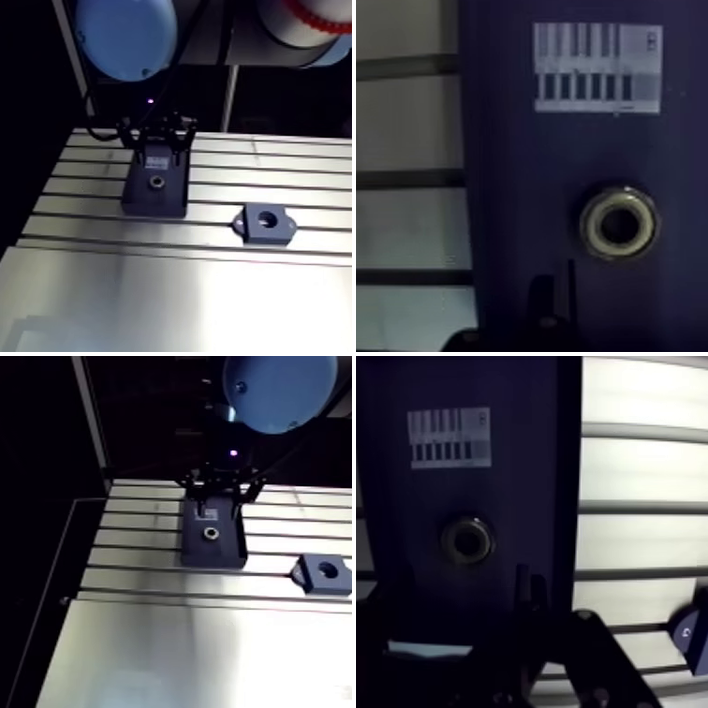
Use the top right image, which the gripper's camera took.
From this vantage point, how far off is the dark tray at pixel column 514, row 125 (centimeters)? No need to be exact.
Roughly 21 centimeters from the viewpoint.
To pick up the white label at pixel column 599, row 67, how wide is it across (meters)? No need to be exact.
It's about 0.05 meters across.
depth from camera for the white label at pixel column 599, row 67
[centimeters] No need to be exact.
I'd say 20 centimeters.
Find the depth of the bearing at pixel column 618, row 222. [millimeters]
Close to 226 millimeters.
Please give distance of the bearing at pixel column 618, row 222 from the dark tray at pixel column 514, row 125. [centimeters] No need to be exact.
They're about 6 centimeters apart.
